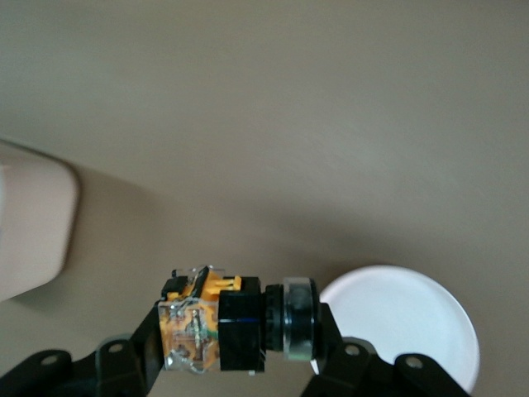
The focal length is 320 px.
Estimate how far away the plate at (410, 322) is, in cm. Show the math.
Physical span: about 17.0 cm
Edge pixels: (333, 282), (478, 354)
Span in pixels = sqrt((478 - 333)^2 + (354 - 282)^2) = 162 px
Distance from the camera = focal length * physical span / span in pixels = 320 * 17.0 / 162 = 33.6 cm
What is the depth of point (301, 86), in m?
0.399
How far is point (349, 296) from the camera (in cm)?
38.8
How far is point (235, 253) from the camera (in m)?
0.430
